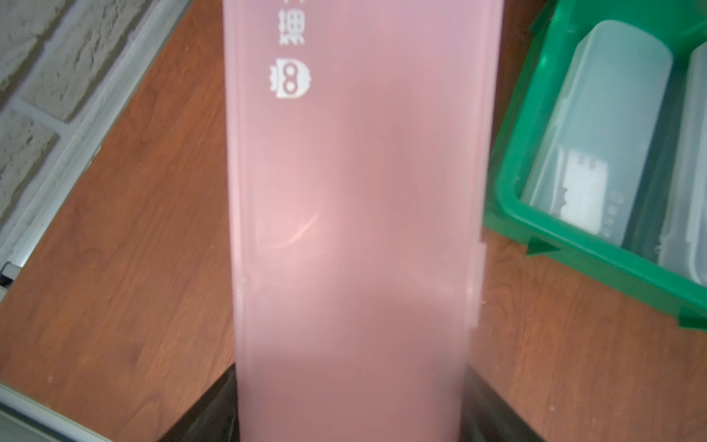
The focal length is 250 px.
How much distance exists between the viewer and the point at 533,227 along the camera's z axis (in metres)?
0.146

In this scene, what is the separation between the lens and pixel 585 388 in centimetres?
19.1

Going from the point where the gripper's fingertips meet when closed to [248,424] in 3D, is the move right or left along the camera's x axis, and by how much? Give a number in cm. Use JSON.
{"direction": "left", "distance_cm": 2.6}

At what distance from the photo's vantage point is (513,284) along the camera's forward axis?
0.203 metres

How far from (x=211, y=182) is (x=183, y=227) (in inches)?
1.65

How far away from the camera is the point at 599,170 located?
0.201 metres

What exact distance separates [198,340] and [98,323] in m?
0.082

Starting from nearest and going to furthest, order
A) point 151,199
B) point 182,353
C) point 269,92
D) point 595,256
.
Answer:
point 269,92 < point 595,256 < point 182,353 < point 151,199

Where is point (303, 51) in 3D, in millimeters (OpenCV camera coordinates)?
(-12, -43, 64)

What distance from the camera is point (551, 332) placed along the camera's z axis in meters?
0.198

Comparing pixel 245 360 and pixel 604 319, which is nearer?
pixel 245 360

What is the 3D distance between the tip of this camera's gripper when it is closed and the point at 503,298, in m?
0.165

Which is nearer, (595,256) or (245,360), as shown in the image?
(245,360)

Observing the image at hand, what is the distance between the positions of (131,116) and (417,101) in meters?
0.279

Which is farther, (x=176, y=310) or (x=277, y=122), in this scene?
(x=176, y=310)

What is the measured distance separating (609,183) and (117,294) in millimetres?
407

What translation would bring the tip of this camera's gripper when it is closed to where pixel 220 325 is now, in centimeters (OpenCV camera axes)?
(-10.1, 2.2, 10.0)

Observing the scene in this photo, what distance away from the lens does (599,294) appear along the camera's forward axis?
20.4 centimetres

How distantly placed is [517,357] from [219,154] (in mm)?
295

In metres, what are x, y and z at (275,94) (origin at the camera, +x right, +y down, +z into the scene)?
(-0.019, -0.032, 0.064)

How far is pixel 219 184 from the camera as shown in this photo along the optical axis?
21.7 cm

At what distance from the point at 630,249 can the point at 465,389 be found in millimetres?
217

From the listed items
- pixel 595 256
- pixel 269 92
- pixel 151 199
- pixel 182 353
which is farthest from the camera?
pixel 151 199

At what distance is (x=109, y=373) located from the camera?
7.46 inches

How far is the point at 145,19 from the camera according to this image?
28.4cm

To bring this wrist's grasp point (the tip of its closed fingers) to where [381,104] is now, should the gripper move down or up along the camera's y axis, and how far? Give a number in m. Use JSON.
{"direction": "up", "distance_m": 0.082}

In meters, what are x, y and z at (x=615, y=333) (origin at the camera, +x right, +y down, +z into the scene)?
(0.216, 0.080, 0.199)
